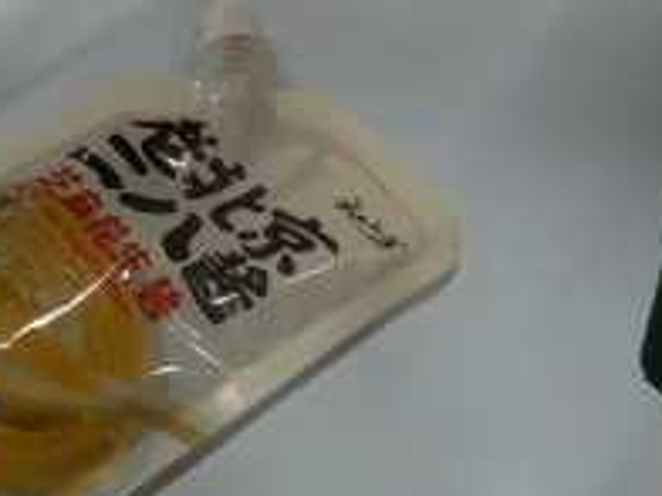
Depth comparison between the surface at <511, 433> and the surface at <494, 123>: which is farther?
the surface at <494, 123>
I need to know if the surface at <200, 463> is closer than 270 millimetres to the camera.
yes
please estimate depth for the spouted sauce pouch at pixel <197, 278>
149 millimetres
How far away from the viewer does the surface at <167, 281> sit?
147 millimetres
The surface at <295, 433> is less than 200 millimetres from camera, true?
yes
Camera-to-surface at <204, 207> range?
166 millimetres
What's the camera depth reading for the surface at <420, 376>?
164 millimetres
